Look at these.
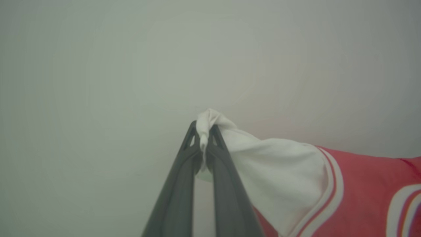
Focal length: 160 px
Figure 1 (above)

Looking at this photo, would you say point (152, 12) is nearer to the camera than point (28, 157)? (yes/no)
yes
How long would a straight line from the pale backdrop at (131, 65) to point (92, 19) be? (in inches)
~3.1 in
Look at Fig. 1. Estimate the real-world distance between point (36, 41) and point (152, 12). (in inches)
About 7.1 in apart.
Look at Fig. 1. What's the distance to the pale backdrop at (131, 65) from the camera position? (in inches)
9.6 in from the camera.
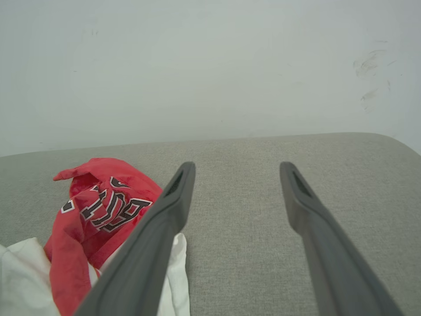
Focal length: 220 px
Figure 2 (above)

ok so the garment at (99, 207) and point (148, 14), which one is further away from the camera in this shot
Point (148, 14) is further.
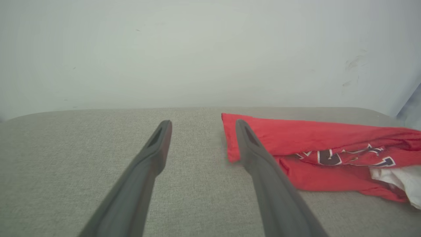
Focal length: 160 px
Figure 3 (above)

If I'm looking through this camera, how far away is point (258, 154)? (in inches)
3.0 in from the camera.
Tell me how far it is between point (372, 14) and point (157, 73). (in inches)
32.6 in
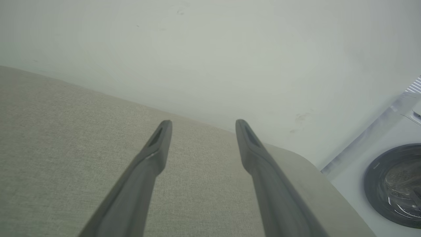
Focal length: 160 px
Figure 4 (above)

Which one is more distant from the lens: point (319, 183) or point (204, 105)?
Point (204, 105).
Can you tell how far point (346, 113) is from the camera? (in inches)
It's roughly 35.0 in from the lens.
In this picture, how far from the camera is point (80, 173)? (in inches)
It's 8.3 in away.
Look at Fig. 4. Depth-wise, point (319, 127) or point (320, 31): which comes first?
Closer: point (320, 31)
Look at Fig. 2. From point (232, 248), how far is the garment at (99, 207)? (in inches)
I'd say 6.5 in.
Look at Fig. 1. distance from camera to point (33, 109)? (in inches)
The depth is 10.4 in.
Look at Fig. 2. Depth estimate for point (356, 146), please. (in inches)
That's 16.0 in.
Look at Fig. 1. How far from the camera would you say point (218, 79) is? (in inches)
Somewhere near 10.2 in.
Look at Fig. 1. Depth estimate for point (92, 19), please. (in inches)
About 8.6 in from the camera.
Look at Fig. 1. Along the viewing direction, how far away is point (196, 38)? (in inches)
Roughly 9.2 in from the viewpoint.
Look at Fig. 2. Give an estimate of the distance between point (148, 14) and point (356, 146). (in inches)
Approximately 23.5 in.
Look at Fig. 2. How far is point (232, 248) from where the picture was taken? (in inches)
Depth: 10.1 in.
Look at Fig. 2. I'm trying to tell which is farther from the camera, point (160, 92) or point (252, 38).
I'd go with point (160, 92).
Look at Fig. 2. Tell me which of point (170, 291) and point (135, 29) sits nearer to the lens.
That's point (170, 291).
